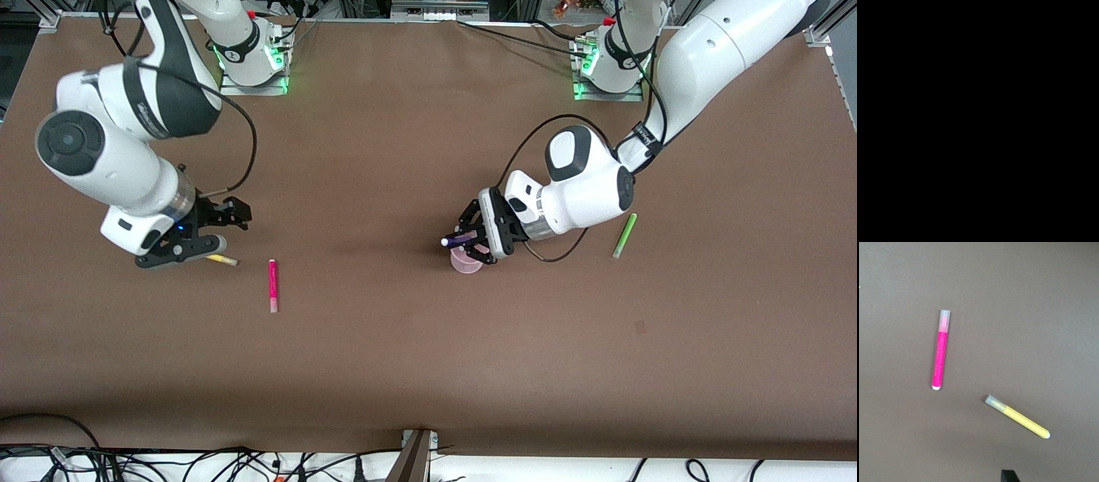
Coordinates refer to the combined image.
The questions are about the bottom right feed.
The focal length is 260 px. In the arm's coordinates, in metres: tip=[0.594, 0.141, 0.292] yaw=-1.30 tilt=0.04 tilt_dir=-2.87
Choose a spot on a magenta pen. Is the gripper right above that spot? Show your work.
Magenta pen: at (940, 350)
Going straight down, the gripper lands at: (935, 388)
Offset right in the image ≈ 0.008 m
Offset up in the image ≈ 0.064 m
Image right, in the arm's axes = (cos(yaw), sin(yaw)) = (cos(-1.30), sin(-1.30)) = (0.267, -0.964)
Image up, in the arm's axes = (-sin(yaw), cos(yaw)) = (0.964, 0.267)
Move = offset right × image right + offset up × image up = 0.008 × (0.267, -0.964) + 0.064 × (0.964, 0.267) = (0.064, 0.009) m
Goal = tip + move = (0.594, 0.141) + (0.064, 0.009) = (0.658, 0.150) m
Distance to move = √(0.064² + 0.009²) = 0.065 m
Lined up (within 0.02 m)? 0.065 ≥ 0.02, so no
